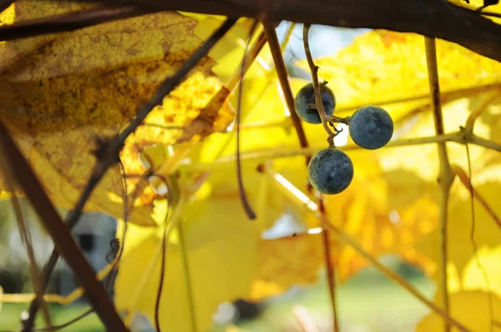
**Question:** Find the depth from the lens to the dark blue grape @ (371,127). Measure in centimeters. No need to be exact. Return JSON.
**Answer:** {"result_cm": 24}

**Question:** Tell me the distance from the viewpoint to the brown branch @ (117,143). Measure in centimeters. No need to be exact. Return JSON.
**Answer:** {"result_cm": 26}

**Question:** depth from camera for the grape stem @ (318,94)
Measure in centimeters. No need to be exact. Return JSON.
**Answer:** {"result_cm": 24}

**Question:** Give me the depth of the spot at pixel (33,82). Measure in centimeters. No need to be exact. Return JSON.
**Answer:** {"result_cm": 25}

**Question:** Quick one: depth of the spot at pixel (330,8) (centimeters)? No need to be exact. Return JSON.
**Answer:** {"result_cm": 20}

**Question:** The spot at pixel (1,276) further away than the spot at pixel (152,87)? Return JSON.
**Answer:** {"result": true}

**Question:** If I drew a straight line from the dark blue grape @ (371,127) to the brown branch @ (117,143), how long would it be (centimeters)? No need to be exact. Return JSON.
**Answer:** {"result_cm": 9}

